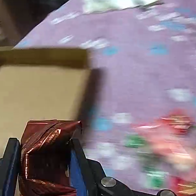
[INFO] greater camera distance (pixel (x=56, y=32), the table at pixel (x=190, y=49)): Pixel (x=56, y=32)
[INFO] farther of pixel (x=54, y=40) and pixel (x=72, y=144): Pixel (x=54, y=40)
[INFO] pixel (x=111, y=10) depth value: 16.1 in
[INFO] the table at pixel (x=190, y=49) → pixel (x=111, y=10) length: 8.0 in
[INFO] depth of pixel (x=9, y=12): 45.6 in
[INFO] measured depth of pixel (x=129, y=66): 11.8 in
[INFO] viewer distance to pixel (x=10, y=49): 12.4 in
